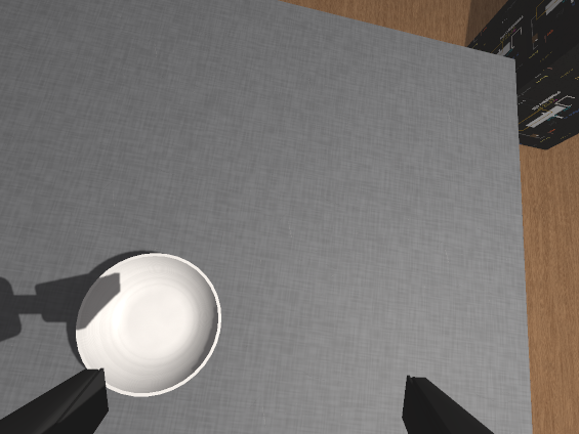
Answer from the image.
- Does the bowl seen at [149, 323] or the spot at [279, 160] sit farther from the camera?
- the spot at [279, 160]
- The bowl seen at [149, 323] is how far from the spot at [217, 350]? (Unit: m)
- about 0.079 m
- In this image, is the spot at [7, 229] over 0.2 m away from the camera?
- yes
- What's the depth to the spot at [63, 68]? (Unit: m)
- about 0.439 m
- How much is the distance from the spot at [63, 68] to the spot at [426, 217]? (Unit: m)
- about 0.499 m
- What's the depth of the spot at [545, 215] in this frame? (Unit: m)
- about 1.584 m
